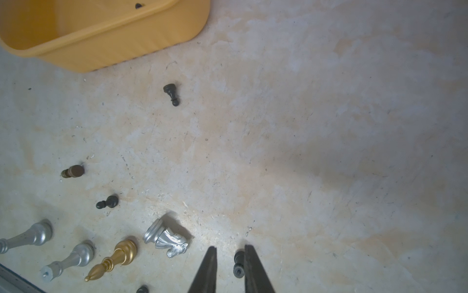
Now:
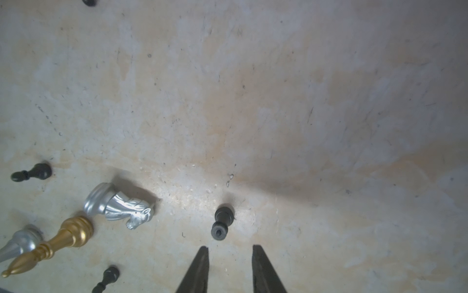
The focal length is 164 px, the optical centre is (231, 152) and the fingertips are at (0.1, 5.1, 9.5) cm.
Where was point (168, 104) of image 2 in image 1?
[213, 171]
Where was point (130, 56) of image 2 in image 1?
[194, 137]
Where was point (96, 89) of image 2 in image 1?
[166, 153]
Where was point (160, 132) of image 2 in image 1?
[204, 189]
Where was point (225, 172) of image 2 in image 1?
[246, 225]
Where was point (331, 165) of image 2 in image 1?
[322, 233]
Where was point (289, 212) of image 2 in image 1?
[290, 263]
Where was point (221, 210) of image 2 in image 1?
[240, 253]
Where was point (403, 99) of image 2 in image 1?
[372, 196]
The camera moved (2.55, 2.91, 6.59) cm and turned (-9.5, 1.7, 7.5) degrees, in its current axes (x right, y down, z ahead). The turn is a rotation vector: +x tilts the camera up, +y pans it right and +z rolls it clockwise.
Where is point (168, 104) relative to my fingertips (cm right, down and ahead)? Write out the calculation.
Same point in image 1: (213, 171)
Lens distortion: small, but non-square pixels can throw off triangulation
Depth ≈ 13.7 cm
Right of the camera ≈ -5.2 cm
Down from the camera ≈ -3.8 cm
Offset = (right, down, depth) − fingertips = (-5.2, -3.8, 13.7) − (0.1, 5.1, 9.5) = (-5.3, -8.9, 4.2) cm
Is that point where the fingertips would close? no
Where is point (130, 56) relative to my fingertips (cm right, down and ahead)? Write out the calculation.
Same point in image 1: (194, 137)
Lens distortion: small
Corrected for the turn = (194, 137) rotated by (9.5, -1.7, -7.5) degrees = (184, 114)
Parallax in y = 114 − 56 = 58 px
Pixels from centre = 114 − 152 = -38 px
Depth = (focal length × move down − pixels from centre × move ahead) / parallax = (164 × 2.91 − (-38) × 6.59) / 58 = (477.24 − (-250.42)) / 58 = 727.66 / 58 = 12.5 cm
Right of the camera ≈ -7.7 cm
Down from the camera ≈ -6.9 cm
Offset = (right, down, depth) − fingertips = (-7.7, -6.9, 12.5) − (0.1, 5.1, 9.5) = (-7.8, -12.0, 3.0) cm
Is that point where the fingertips would close? no
